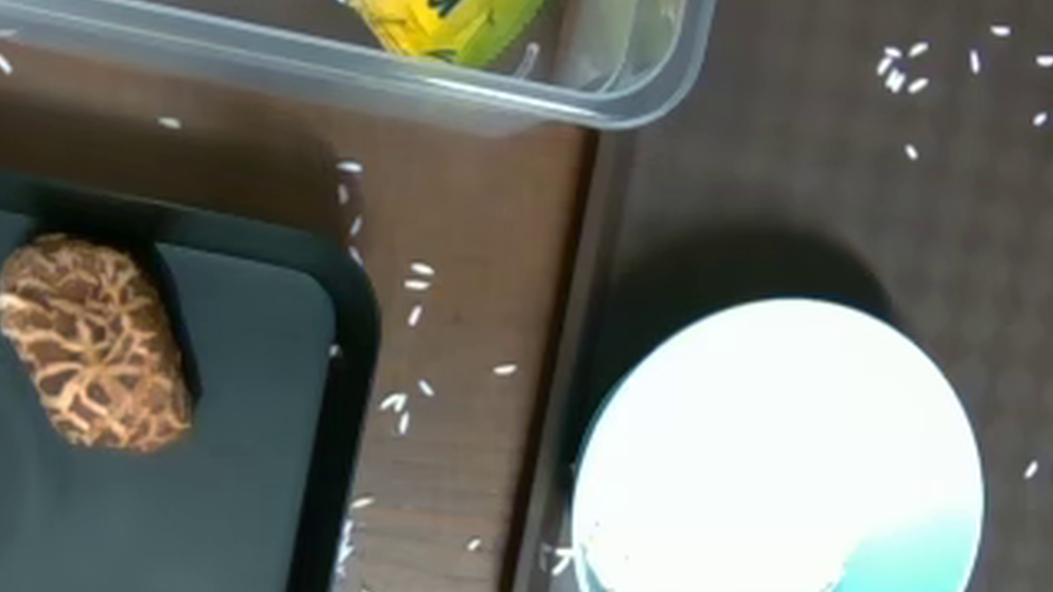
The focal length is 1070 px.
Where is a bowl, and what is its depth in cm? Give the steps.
Pixel: (781, 425)
Endpoints: (574, 514), (982, 514)
Size in pixels = 982 - 574 = 408 px
Actual size: about 11.6 cm
Depth = focal length * actual size / size in pixels = 1070 * 11.6 / 408 = 30.4 cm
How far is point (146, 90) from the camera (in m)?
0.30
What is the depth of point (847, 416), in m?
0.32
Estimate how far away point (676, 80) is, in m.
0.23
